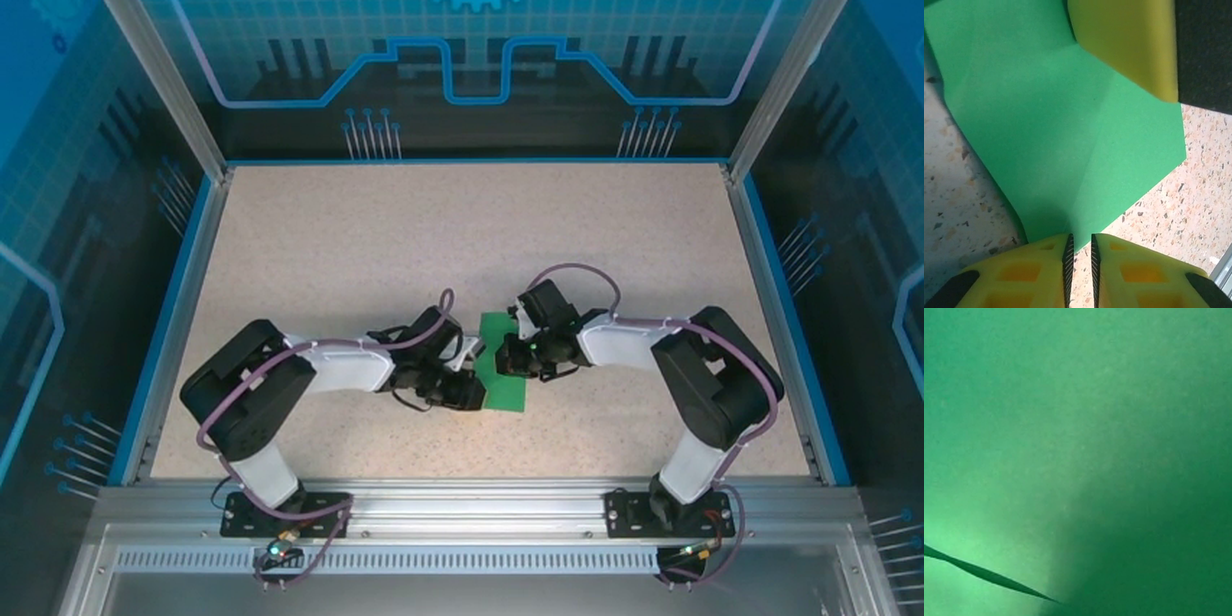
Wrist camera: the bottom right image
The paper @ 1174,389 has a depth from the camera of seventy-one millimetres.
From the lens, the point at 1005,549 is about ninety millimetres away.
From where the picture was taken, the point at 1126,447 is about seventy-six millimetres away.
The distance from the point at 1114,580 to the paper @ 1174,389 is thirty-two millimetres.
